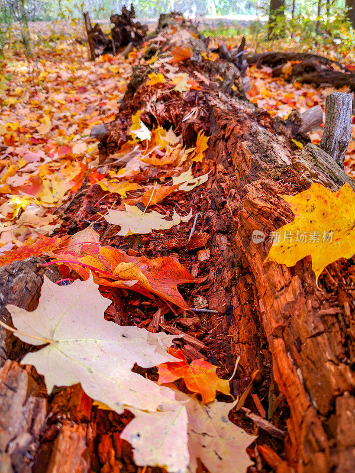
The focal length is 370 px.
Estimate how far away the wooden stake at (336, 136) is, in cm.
51.9
